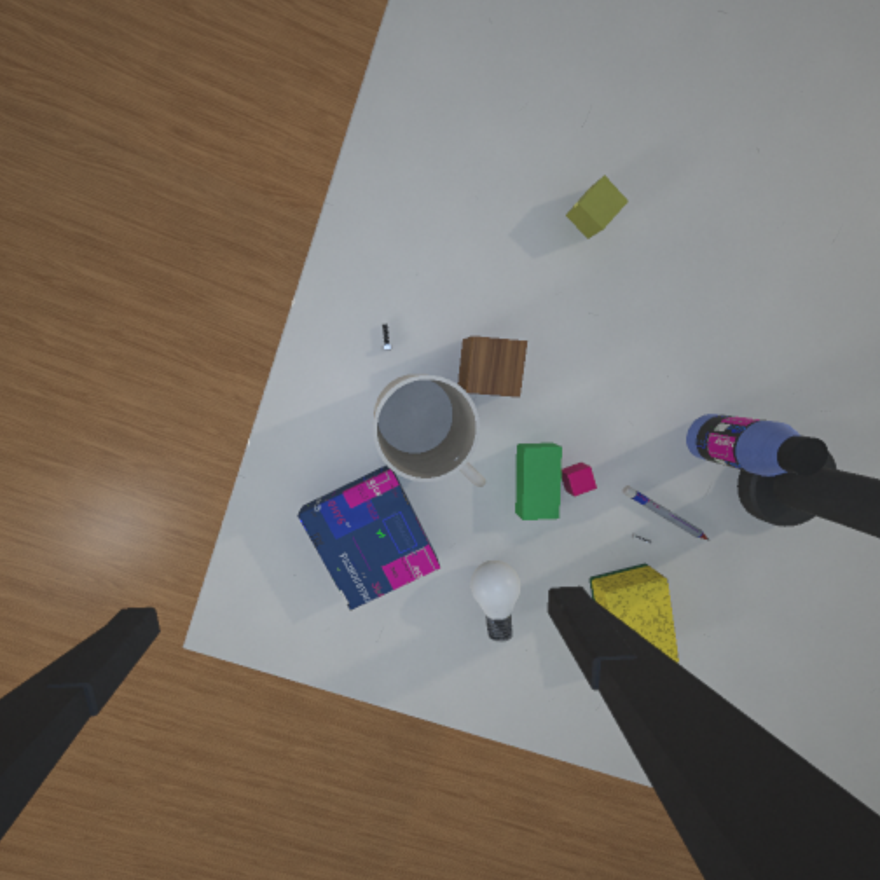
TCP lateral offset to the bulb at [496, 596]	right 11.1 cm
gripper centering move for the block at [596, 208]	right 18.7 cm and up 16.3 cm
closest to fingertips between the bottle at [755, 446] and the box at [369, 536]	the box
the block at [578, 479] fingertip range	39.6 cm
side shift to align with the mug at [426, 428]	right 4.6 cm
camera depth of the bulb at [496, 596]	44.9 cm
